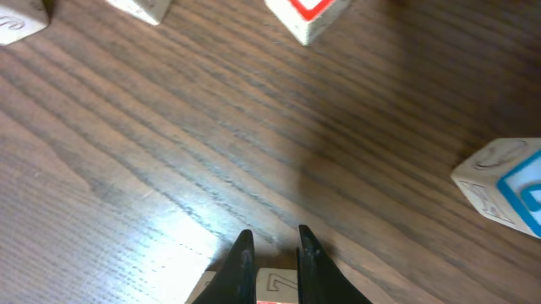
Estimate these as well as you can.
Input: Which side of the cube at (23, 13), right or left in the camera view, faces away from the block at (496, 177)?
Output: left
Input: Suppose a pointer is wrongly resting on the cube at (23, 13) instead of the block at (496, 177). To fix it, should it slide left or right in the picture?
Output: right
